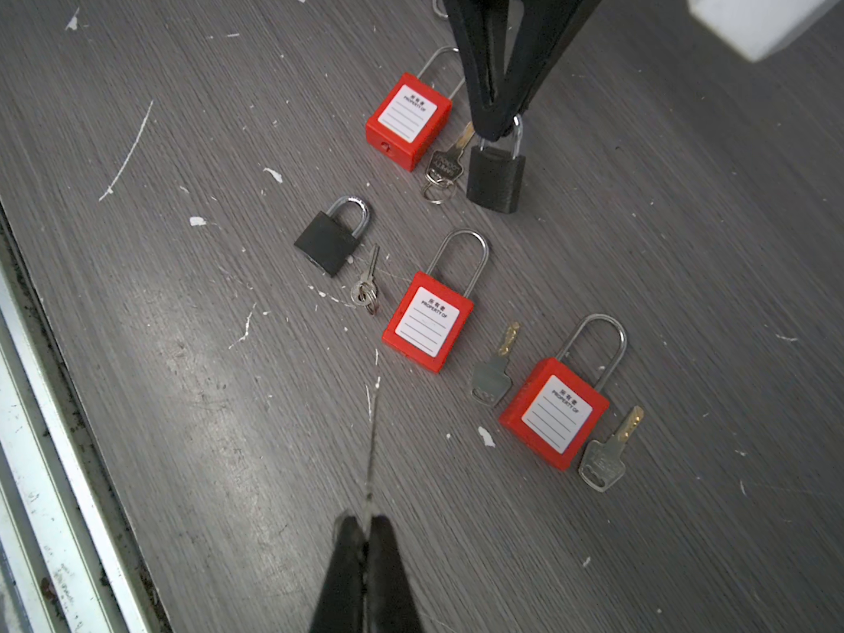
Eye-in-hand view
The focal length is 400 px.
**Is the black padlock seen at <325, 242> narrow enough for fingers limited to a 2 centimeters opening? Answer yes or no.**
No

**Given the small key seen at <600, 466>, is the black padlock seen at <325, 242> down or up from it in the picture?**
Up

**vertically in the picture, does the black padlock seen at <325, 242> go down or up to reach the red padlock seen at <557, 406>?**
Down

**To reach the small key seen at <600, 466>, does the black padlock seen at <325, 242> need to go left or right, judging by the image?**
Right

